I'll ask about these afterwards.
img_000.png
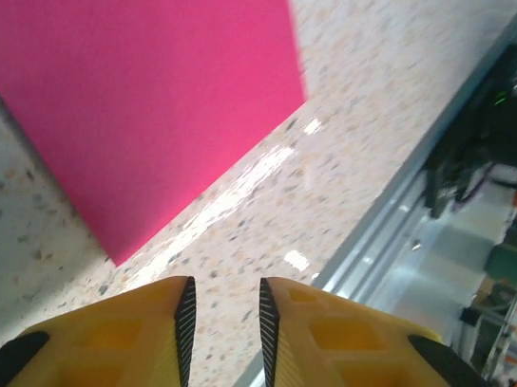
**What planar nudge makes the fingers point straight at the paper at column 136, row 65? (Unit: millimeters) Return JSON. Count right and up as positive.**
{"right_mm": -23, "up_mm": 51}

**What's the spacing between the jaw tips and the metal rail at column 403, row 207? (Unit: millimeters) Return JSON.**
{"answer_mm": 219}

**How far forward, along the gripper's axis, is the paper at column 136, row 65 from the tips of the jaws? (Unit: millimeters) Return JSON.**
{"answer_mm": 26}

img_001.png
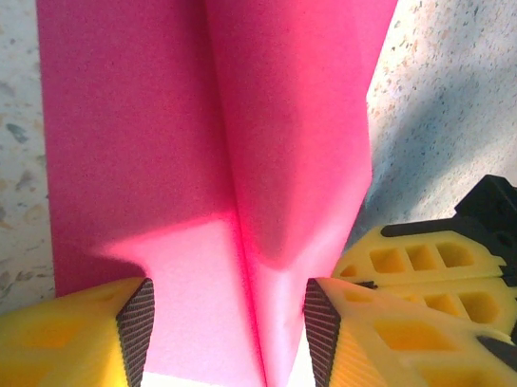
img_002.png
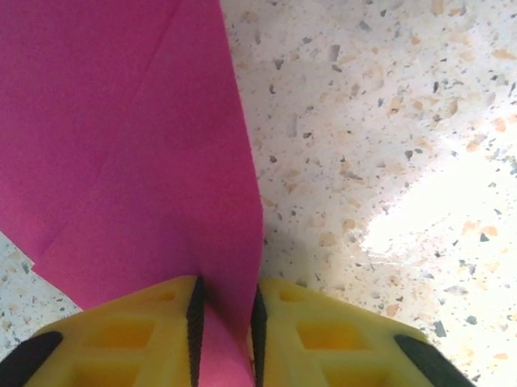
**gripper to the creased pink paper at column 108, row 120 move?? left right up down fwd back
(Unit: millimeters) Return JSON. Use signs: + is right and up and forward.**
{"right_mm": -29, "up_mm": 41, "forward_mm": 15}

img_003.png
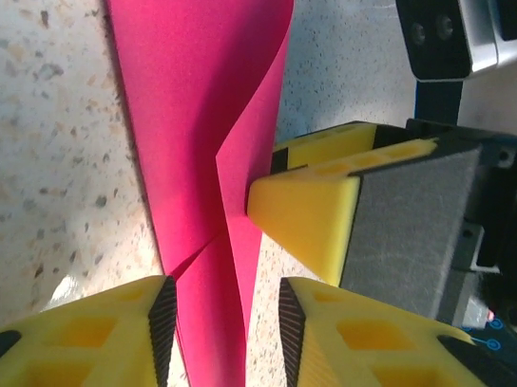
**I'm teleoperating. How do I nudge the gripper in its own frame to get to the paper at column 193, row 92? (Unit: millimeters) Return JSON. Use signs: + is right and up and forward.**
{"right_mm": -12, "up_mm": 36, "forward_mm": 54}

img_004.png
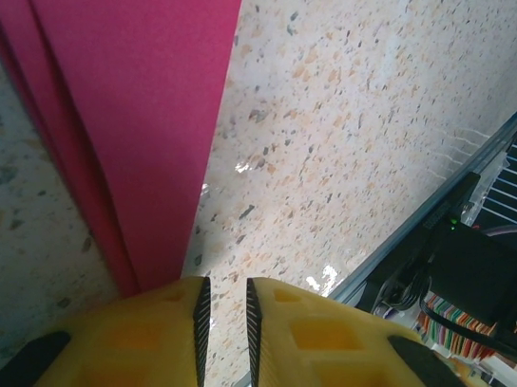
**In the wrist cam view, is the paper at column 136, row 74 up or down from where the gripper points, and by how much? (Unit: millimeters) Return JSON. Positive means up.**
{"up_mm": 59}

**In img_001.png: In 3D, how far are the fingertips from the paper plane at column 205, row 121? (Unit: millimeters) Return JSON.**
{"answer_mm": 44}

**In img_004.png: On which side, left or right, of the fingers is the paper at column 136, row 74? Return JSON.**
{"answer": "left"}

